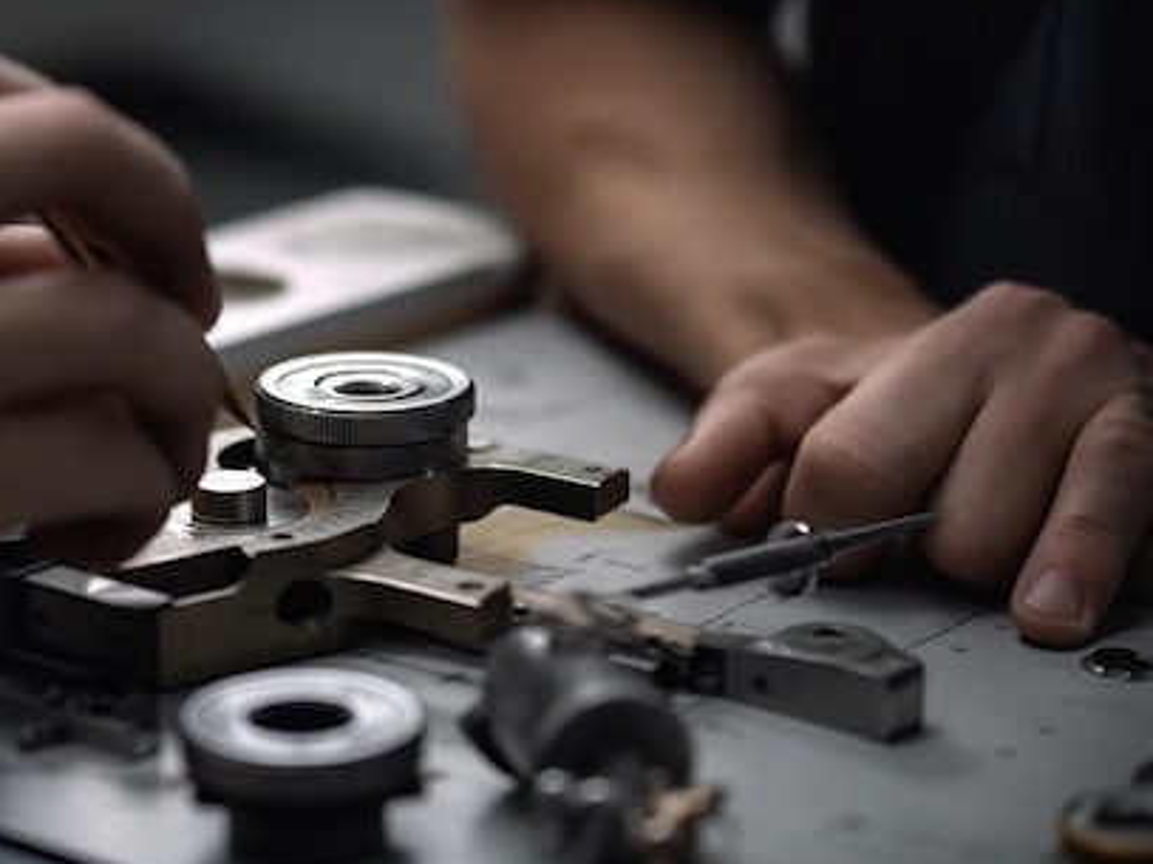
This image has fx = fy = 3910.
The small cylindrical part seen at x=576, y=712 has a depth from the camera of 59 cm.
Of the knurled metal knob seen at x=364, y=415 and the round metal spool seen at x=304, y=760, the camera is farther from the knurled metal knob.
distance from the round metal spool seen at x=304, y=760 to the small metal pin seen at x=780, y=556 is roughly 12 cm
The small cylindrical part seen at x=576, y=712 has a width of 2 cm.
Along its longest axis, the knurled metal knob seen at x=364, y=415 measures 4 cm.
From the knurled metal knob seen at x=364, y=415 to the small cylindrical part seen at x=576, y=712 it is 13 cm.
